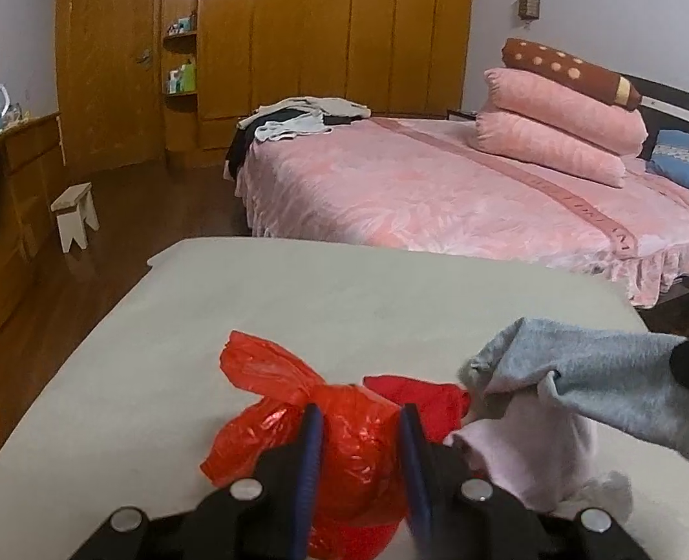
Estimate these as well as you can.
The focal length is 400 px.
Prompt: How far into the scene is the surface at (248,26), counting from the camera in mm?
Response: 2503

Prompt: How far into the scene is the surface at (573,186), counting from the camera in mm?
Response: 1100

Prompt: How far into the scene is the surface at (454,251), counting from the camera in mm?
Response: 632

Prompt: How far into the scene is the surface at (116,259), counting from the camera in mm?
Response: 1599

Prompt: How far into the scene is the surface at (197,284), counting from the camera in mm?
Response: 405

